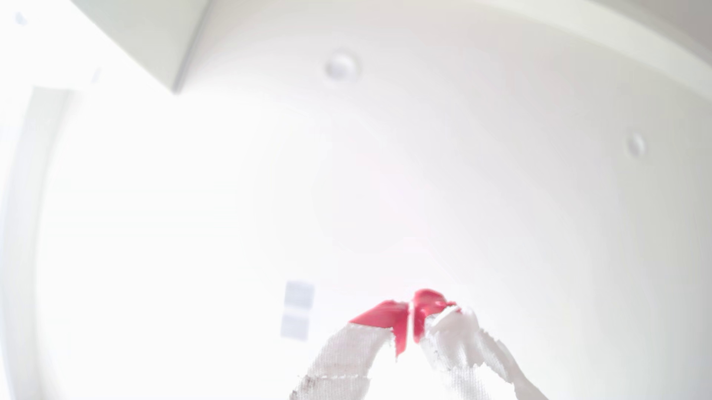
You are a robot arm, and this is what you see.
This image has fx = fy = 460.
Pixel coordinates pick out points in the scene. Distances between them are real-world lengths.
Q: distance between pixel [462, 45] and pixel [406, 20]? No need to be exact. 3 in
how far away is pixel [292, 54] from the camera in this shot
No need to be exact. 21 in
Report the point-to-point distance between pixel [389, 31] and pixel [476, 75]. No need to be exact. 5 in
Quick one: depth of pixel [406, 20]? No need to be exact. 21 in
